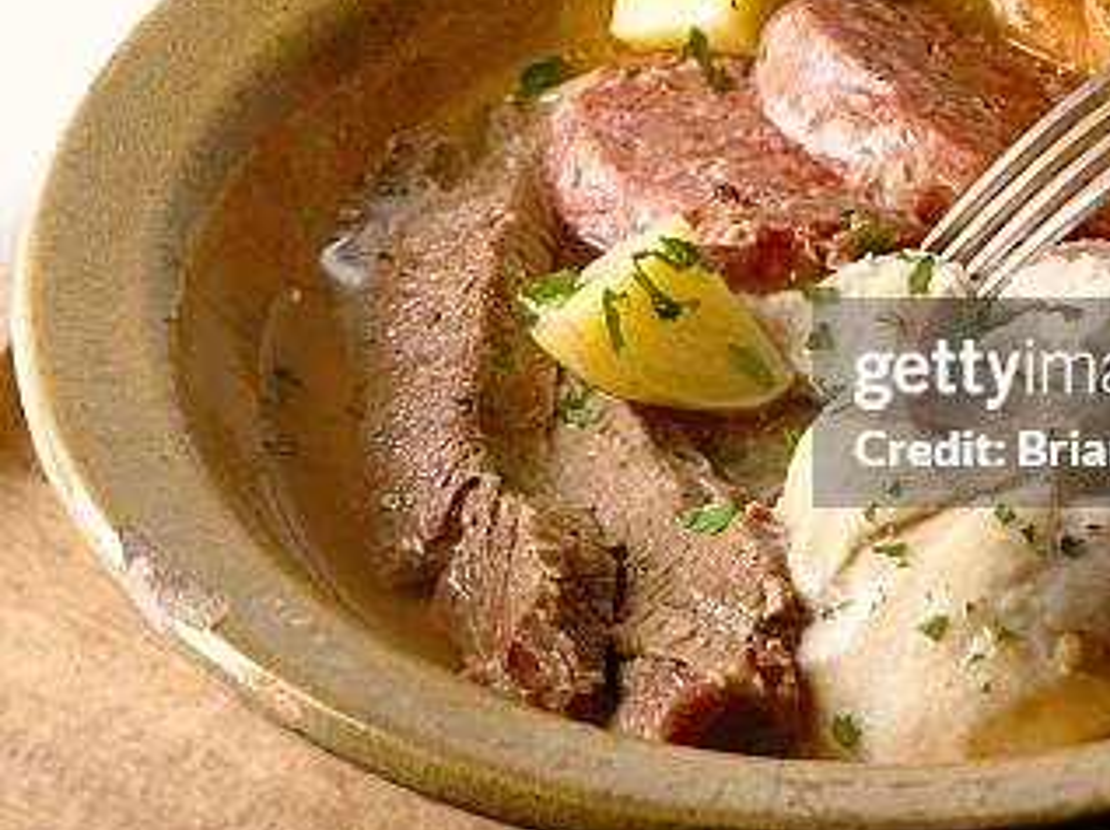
Relative to the camera, the boiled beef slice at [449, 348] sits at a depth of 72.3 cm.
The distance of the boiled beef slice at [449, 348] from the white chicken breast at [1048, 597] is about 11.4 cm.
The depth at the white chicken breast at [1048, 597] is 66.5 cm.
